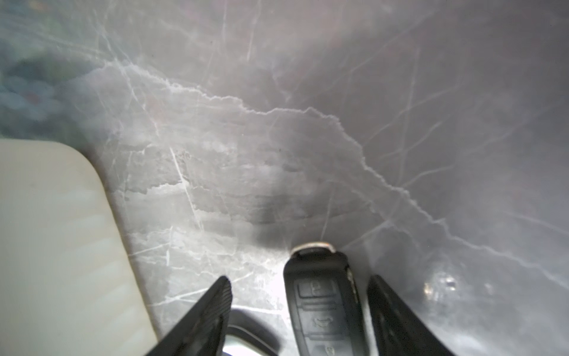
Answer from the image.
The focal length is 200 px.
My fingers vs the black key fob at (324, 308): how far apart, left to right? 1.4 cm to the right.
